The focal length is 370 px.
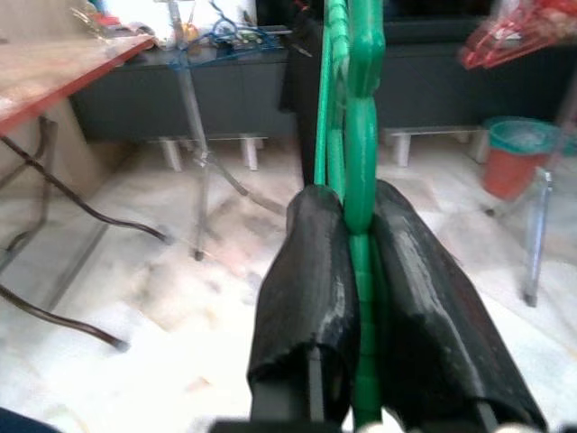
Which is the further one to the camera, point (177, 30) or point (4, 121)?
point (177, 30)

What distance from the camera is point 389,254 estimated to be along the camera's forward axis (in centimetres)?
6.4

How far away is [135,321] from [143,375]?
0.19m

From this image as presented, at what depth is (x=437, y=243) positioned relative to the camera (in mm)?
69

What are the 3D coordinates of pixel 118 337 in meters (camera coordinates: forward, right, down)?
(1.053, -0.497, 0.361)

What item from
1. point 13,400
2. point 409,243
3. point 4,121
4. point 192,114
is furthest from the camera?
point 192,114

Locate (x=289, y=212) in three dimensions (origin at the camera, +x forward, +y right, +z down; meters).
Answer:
(0.083, 0.000, 0.000)

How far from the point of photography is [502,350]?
62 millimetres

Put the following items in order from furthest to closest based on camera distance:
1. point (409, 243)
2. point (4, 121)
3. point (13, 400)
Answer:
1. point (13, 400)
2. point (4, 121)
3. point (409, 243)

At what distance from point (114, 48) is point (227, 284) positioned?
76.1cm

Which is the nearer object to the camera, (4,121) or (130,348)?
(4,121)

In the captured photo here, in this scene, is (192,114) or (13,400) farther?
(192,114)

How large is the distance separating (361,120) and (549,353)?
1159 millimetres

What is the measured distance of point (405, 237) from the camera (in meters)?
0.07

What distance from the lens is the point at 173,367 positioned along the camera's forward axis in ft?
3.18

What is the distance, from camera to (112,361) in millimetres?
993

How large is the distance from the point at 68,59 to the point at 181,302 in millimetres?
738

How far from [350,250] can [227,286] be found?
1167 mm

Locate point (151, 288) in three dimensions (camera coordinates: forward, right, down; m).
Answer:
(1.208, -0.461, 0.249)

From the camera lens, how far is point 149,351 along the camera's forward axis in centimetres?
101.1

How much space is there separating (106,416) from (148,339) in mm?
210

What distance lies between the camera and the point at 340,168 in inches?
3.66

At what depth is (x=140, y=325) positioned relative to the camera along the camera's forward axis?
1.09 m
